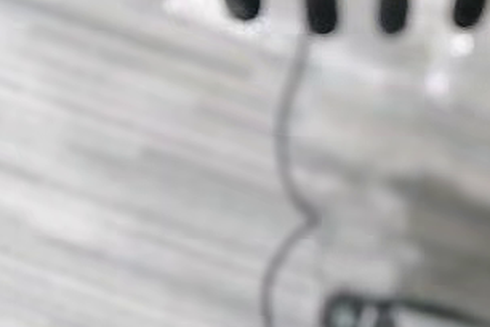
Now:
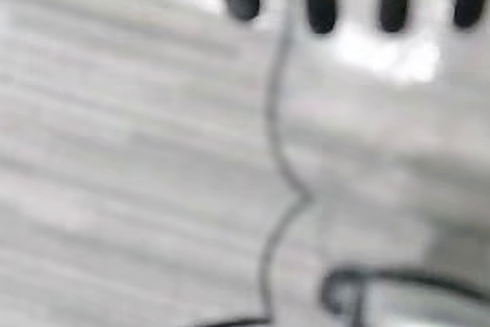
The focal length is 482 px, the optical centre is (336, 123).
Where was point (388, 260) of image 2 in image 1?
[393, 287]
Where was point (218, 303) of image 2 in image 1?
[219, 322]
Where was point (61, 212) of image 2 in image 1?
[66, 222]
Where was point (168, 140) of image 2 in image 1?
[177, 155]
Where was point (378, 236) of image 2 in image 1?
[382, 261]
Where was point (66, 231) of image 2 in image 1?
[70, 242]
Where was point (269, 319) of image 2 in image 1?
out of view
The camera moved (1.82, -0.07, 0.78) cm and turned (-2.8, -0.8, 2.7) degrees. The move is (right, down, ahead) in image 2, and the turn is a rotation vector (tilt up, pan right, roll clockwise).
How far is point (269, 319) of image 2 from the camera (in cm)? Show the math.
Match in image 1: out of view, so can't triangulate
Depth: about 51.7 cm
